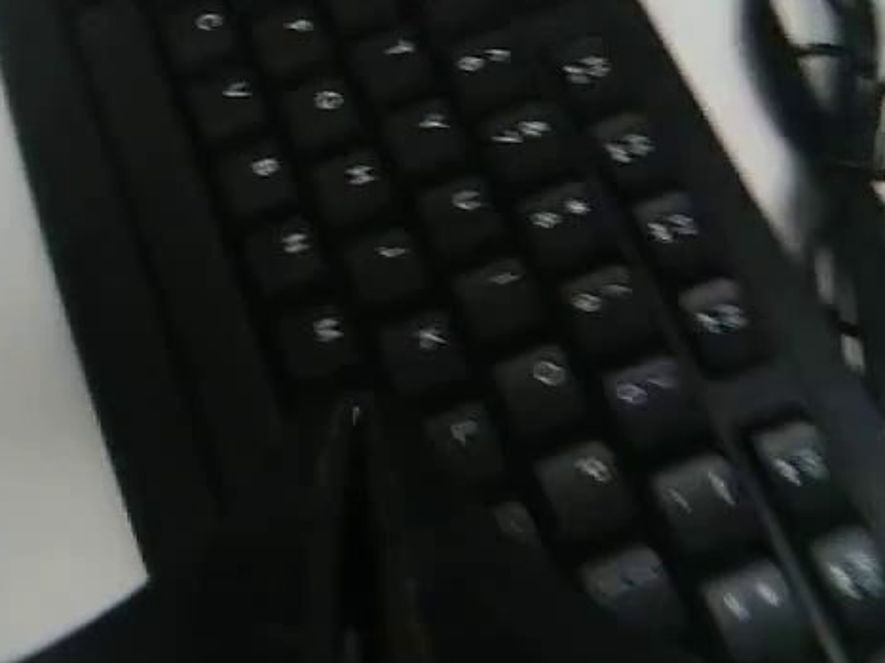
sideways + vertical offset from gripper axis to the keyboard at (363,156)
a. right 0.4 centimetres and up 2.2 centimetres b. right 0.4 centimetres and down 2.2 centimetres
a.
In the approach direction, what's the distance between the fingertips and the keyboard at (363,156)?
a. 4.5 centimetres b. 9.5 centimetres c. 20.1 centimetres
b.
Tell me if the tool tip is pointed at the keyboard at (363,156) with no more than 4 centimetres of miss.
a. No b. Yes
b.
